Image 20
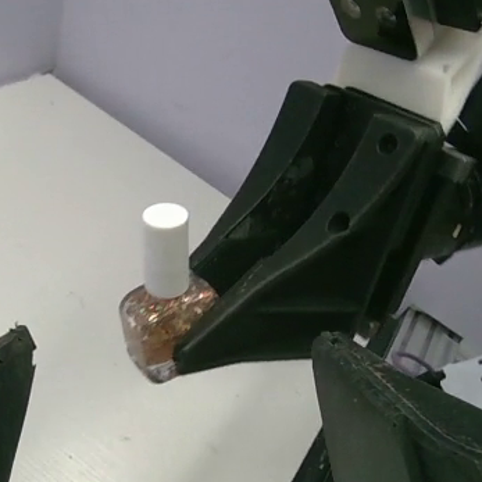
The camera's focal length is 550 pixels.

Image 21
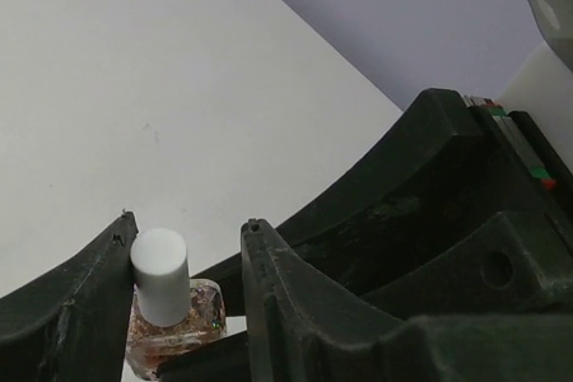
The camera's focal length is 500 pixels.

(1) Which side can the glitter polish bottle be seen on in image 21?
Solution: Left.
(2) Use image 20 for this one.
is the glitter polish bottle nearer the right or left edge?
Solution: Left.
